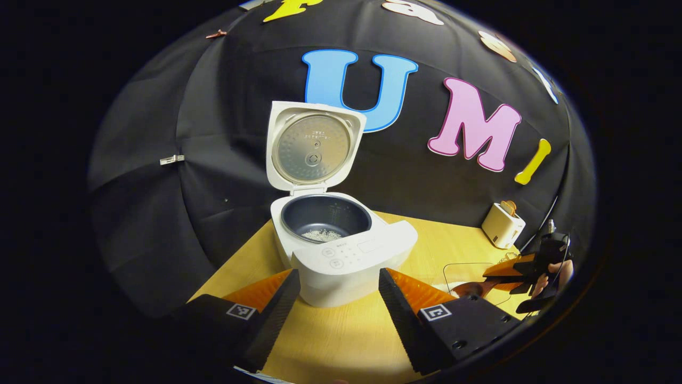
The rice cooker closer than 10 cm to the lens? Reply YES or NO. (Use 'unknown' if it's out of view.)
NO
